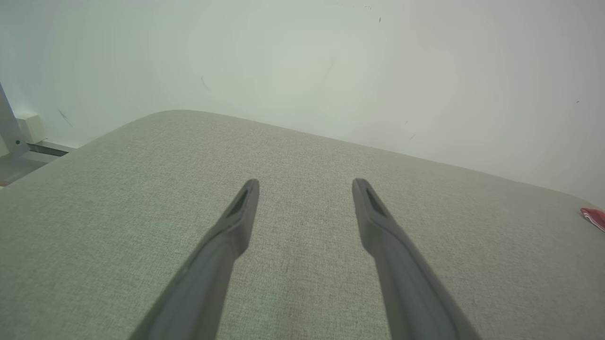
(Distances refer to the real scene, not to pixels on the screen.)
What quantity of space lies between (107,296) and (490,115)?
82.1 centimetres

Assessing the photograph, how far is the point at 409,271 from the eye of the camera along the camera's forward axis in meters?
0.064

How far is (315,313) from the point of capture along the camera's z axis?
18.1cm

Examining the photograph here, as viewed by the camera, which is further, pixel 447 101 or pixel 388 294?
pixel 447 101

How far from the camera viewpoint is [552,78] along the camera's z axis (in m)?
0.535

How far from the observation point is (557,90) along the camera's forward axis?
54.9 cm

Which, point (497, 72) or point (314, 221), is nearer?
point (314, 221)

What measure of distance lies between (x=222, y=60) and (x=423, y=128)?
1.852 ft

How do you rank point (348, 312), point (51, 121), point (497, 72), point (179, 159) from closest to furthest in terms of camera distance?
point (348, 312) < point (179, 159) < point (497, 72) < point (51, 121)

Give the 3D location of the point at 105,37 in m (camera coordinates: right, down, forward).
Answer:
(-0.518, -0.371, 0.561)

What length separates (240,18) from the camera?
52.9 centimetres

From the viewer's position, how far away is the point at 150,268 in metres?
0.185

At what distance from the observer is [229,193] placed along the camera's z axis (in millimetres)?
266

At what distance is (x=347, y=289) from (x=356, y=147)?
1.032 ft

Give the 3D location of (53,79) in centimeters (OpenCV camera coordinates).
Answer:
(-74.2, -29.6, 62.6)

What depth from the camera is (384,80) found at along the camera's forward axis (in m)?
0.575

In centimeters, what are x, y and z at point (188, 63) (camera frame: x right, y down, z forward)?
(-30.1, -30.4, 58.5)

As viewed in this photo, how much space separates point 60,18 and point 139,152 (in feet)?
1.986

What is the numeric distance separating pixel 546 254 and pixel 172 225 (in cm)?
44.6

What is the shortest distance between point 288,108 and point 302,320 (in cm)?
54.8

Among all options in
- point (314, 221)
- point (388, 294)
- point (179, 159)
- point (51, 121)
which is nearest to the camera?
point (388, 294)

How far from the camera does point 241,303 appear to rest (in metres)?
0.177

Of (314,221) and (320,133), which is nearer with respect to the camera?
(314,221)
